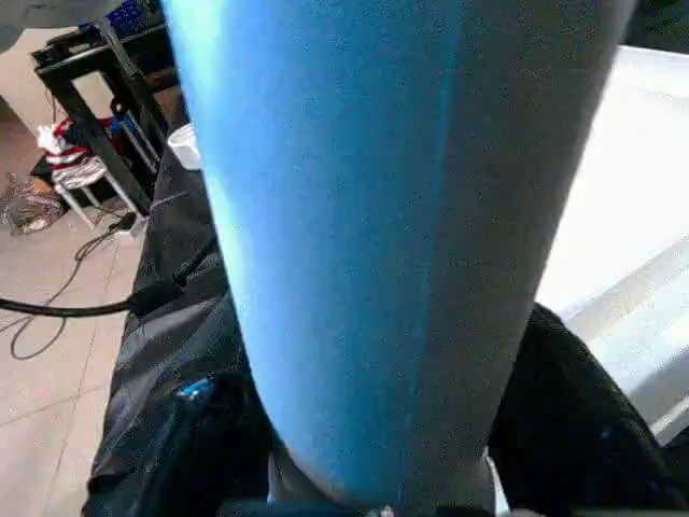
Does the surface at (x=384, y=484) appear closer to the camera than the surface at (x=418, y=85) in this picture? Return a boolean.
=> false
Any leg in view? Return a boolean.
=> true
Looking at this photo, what's the depth of the surface at (x=455, y=103)?
=> about 3.8cm
